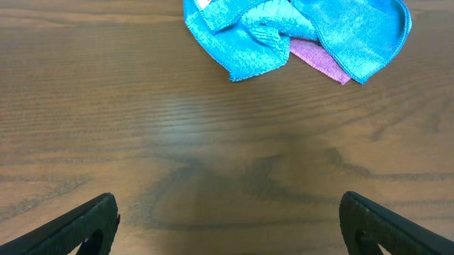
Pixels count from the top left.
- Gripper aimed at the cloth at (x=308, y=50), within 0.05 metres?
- no
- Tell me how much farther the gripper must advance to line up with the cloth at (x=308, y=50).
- 0.21 metres
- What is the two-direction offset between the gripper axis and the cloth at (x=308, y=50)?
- 0.09 metres to the right and 0.04 metres up
